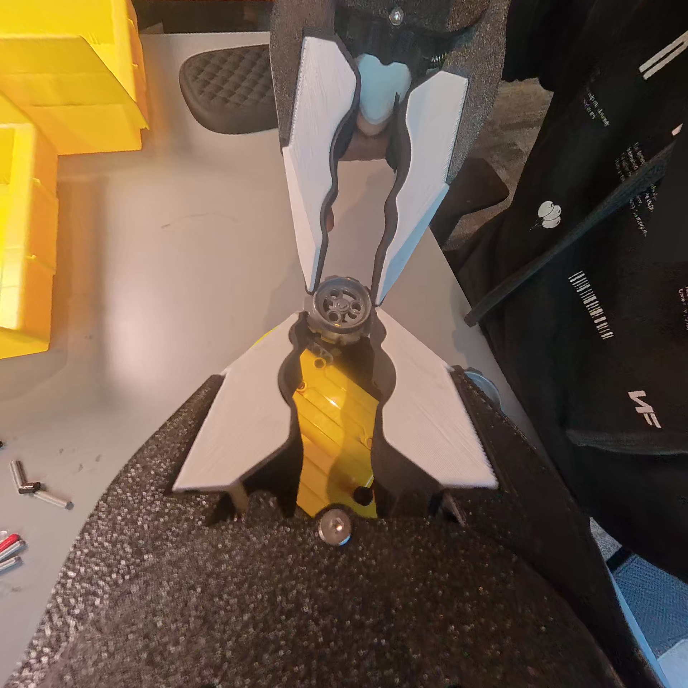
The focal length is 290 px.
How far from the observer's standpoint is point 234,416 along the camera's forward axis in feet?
0.258

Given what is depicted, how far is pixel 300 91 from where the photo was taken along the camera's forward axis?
119 millimetres

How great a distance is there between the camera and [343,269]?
0.999 ft

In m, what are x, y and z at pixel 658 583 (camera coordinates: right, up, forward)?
(0.332, -0.253, 0.305)

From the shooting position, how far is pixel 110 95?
0.263 m

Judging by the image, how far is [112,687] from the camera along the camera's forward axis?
1.43 inches

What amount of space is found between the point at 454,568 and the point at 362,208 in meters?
0.348

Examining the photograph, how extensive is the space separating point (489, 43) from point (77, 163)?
1.280 feet

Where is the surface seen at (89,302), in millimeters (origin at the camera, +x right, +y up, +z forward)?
(-226, 37, 256)

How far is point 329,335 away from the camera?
14.5 centimetres

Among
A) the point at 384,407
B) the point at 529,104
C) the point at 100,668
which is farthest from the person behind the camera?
the point at 529,104

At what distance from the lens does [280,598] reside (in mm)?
44

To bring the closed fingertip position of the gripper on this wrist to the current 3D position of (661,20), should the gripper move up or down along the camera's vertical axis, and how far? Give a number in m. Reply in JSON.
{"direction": "up", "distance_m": 0.167}

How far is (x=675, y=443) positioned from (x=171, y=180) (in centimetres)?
47.0

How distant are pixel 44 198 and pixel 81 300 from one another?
88mm

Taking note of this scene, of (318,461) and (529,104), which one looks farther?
(529,104)

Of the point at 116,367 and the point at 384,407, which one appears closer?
the point at 384,407

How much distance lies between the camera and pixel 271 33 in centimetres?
11.4

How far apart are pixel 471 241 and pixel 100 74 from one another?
15.99 inches

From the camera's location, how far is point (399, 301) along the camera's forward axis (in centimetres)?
30.1

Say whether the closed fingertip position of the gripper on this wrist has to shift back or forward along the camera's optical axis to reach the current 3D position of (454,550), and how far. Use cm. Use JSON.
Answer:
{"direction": "back", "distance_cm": 10.4}

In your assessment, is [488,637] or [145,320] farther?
[145,320]

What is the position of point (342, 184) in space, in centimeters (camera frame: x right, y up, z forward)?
(-0.2, 19.0, 34.3)

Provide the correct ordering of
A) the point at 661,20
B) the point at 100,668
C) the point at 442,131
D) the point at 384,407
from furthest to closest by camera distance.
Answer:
the point at 661,20, the point at 442,131, the point at 384,407, the point at 100,668

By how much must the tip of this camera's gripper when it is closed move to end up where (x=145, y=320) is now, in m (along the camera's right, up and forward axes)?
(-0.177, 0.006, 0.105)

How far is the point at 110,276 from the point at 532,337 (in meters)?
0.387

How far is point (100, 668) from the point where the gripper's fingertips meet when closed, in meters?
0.132
